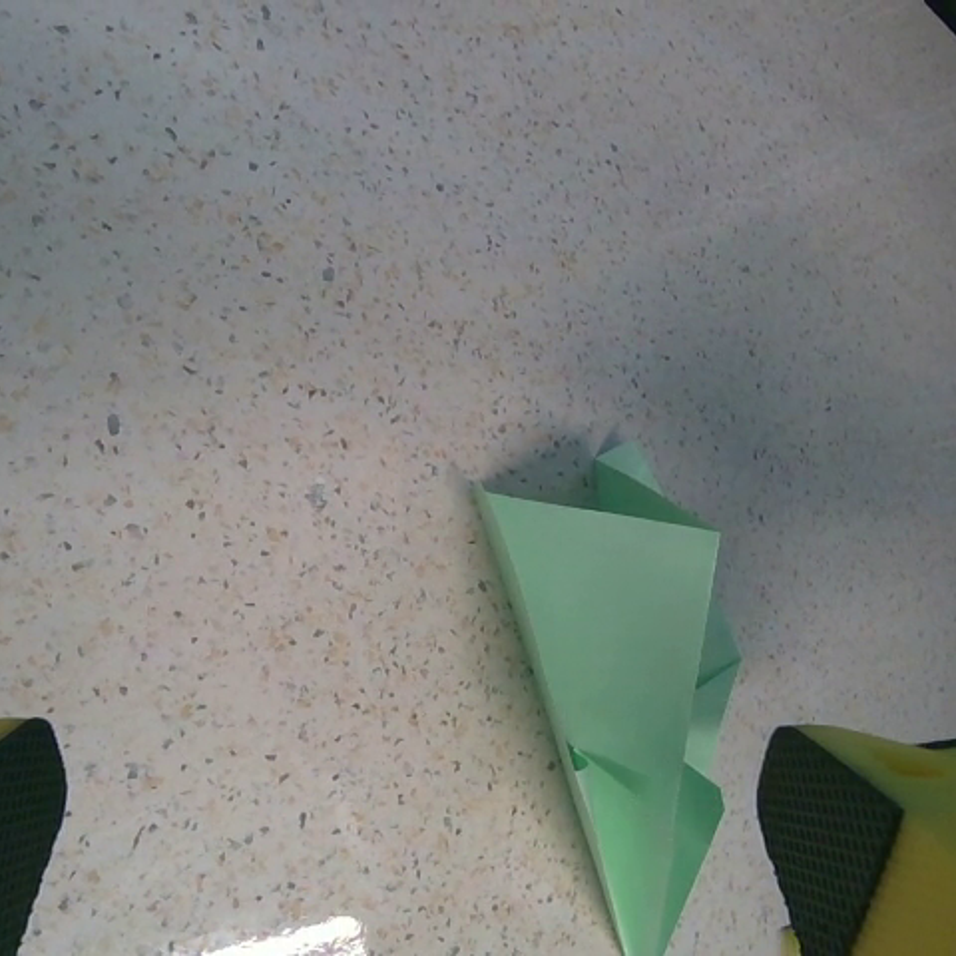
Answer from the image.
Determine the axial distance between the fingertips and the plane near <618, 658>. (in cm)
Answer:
14.7
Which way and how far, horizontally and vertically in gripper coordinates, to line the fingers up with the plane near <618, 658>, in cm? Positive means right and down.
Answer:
(7.3, 10.7)
